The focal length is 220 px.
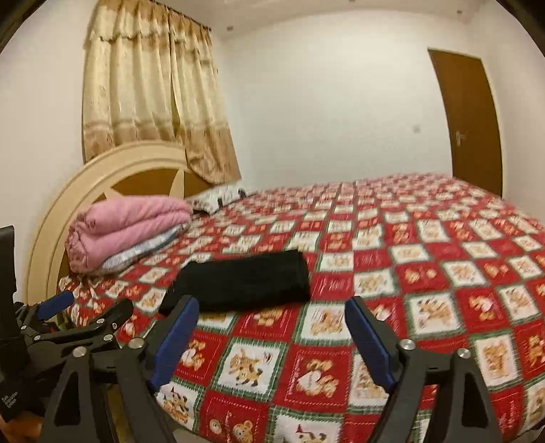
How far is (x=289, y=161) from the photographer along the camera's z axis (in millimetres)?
2459

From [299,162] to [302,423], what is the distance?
2.454 meters

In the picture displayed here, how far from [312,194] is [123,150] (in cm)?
113.3

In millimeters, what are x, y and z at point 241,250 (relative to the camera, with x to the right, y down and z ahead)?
(-91, 83, 631)

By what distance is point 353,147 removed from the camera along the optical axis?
7.244 ft

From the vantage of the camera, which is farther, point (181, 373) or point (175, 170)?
point (175, 170)

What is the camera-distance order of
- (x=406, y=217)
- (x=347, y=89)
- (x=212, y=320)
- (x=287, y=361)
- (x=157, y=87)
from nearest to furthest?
(x=287, y=361) < (x=212, y=320) < (x=406, y=217) < (x=157, y=87) < (x=347, y=89)

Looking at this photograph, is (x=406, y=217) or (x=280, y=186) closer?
(x=406, y=217)

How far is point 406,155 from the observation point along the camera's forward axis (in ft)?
6.739

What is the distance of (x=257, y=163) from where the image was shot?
2.566 meters

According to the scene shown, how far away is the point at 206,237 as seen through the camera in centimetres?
81.7

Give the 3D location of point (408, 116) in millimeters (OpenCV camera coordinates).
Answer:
(1507, -1209, 1907)

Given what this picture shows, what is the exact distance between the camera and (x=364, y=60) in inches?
72.67

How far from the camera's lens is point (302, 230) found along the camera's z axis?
0.701 metres

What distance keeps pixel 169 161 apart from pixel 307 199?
96.6cm

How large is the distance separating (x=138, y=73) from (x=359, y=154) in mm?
2219

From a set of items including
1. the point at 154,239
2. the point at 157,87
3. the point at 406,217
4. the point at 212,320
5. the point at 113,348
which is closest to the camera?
the point at 113,348

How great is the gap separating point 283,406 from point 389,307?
8.34 inches

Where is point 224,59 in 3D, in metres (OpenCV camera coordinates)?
(-0.594, -2.094, 2.205)

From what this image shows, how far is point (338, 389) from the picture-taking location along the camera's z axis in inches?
7.38

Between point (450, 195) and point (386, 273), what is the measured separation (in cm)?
71.9

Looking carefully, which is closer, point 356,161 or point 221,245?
point 221,245

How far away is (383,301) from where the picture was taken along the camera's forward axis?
303 millimetres
